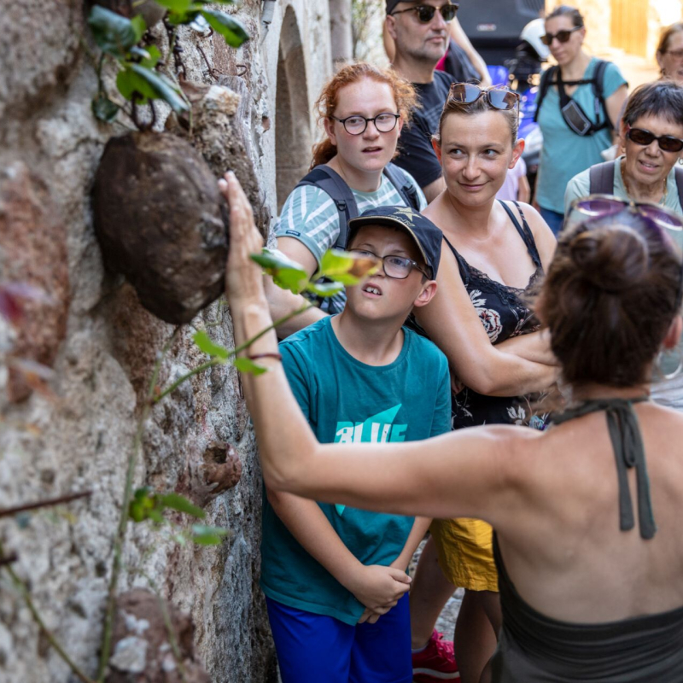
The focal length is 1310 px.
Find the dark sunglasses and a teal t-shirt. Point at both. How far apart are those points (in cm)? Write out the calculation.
Dark sunglasses: at (487, 93), depth ≈ 266.8 cm
Teal t-shirt: at (353, 420), depth ≈ 230.5 cm
Offset across the image ≈ 70.3 cm
Depth offset = 266.8 − 230.5 = 36.3 cm
Straight-line distance = √(offset across the image² + depth offset²) = √(70.3² + 36.3²) = 79.1 cm
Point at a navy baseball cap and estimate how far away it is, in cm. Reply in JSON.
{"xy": [408, 225], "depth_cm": 230.7}
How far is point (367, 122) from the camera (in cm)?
273.1
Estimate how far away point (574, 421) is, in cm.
183.0
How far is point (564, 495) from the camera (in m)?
1.79
